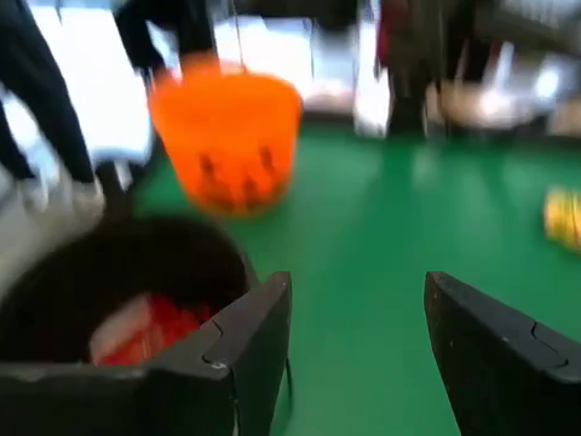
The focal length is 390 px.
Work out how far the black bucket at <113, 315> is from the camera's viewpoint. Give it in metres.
roughly 0.357 metres
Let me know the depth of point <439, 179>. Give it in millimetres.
roughly 553 millimetres
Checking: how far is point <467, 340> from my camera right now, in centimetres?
roughly 7.8 centimetres
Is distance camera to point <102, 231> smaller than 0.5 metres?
yes
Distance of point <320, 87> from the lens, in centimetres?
roughly 73.3 centimetres
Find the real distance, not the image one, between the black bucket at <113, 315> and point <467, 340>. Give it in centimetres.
roughly 34.7 centimetres
